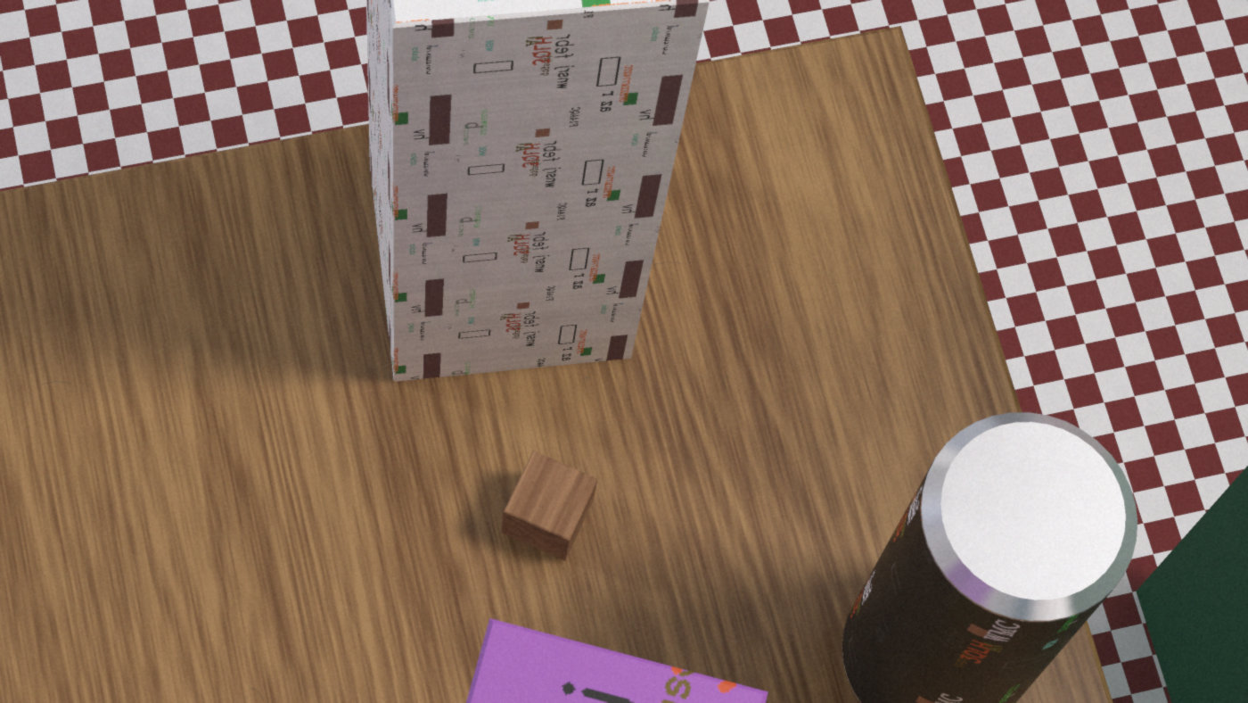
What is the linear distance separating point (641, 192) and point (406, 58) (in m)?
0.103

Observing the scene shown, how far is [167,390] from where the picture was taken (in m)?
0.787

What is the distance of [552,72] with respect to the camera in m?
0.622

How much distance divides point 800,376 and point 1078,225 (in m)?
1.061

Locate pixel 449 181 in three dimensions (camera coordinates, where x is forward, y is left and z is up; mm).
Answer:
(669, 43, 42)

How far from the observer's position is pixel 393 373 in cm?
78.9

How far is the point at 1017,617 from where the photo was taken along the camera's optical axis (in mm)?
645

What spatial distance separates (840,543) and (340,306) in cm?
16.3

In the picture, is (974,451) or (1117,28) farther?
(1117,28)

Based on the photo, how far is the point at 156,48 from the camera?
71.82 inches

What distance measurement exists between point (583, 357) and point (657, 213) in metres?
0.100

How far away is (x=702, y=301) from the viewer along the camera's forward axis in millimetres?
811

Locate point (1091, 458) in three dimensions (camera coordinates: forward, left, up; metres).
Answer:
(0.657, -0.114, -0.026)

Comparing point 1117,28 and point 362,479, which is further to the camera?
point 1117,28

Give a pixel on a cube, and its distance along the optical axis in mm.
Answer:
[548, 505], 762 mm

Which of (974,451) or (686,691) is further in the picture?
(974,451)

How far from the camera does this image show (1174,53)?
1.884m

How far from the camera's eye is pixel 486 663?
47.2 cm
